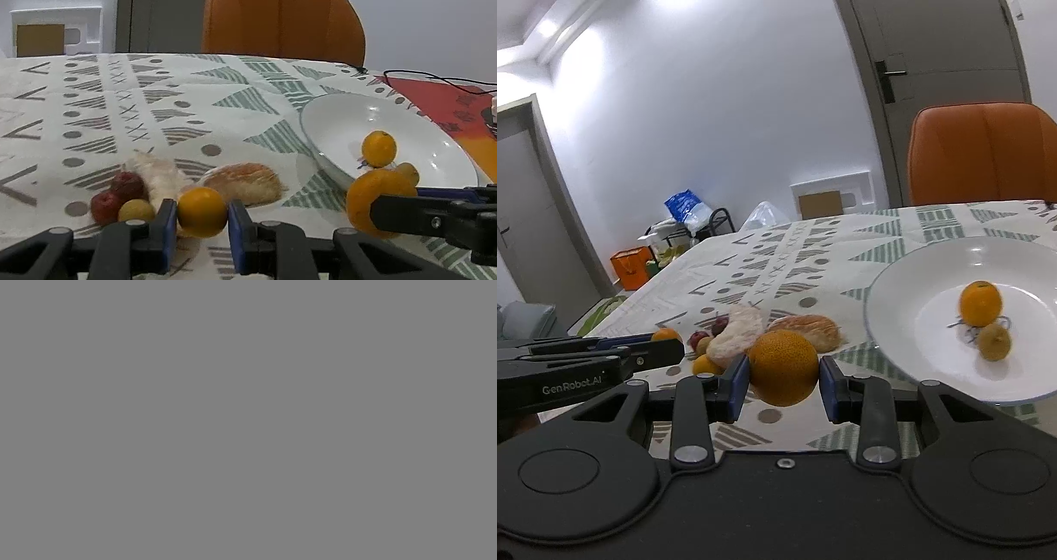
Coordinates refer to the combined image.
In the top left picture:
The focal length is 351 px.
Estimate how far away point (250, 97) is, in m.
0.44
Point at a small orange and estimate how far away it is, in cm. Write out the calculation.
Location: (202, 212)
Edge pixels: (201, 187), (201, 239)
Size in the image = 239 - 187 = 52 px
Actual size ≈ 2.3 cm
Distance = focal length · actual size / size in the image = 351 · 2.3 / 52 = 15.5 cm
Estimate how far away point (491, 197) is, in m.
0.15
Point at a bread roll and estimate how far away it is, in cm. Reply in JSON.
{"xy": [245, 182], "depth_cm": 27.9}
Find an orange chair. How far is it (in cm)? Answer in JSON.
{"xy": [280, 11], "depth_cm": 85.5}
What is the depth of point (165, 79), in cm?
45.2
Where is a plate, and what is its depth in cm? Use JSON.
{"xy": [329, 120], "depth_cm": 37.0}
